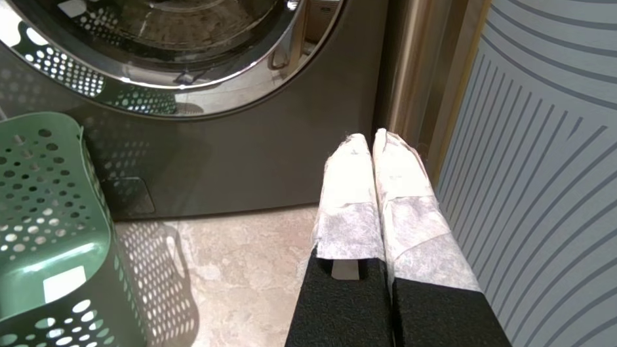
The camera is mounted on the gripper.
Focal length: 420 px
### Who's closer to the camera, point column 292, row 27 or point column 243, row 285?
A) point column 292, row 27
B) point column 243, row 285
A

### For this image, determine the depth of point column 176, row 80.
A) 0.668 m
B) 1.332 m
A

### Need depth of point column 78, row 153 from the camera.
A) 1.494 m
B) 0.750 m
C) 0.376 m
D) 0.189 m
B

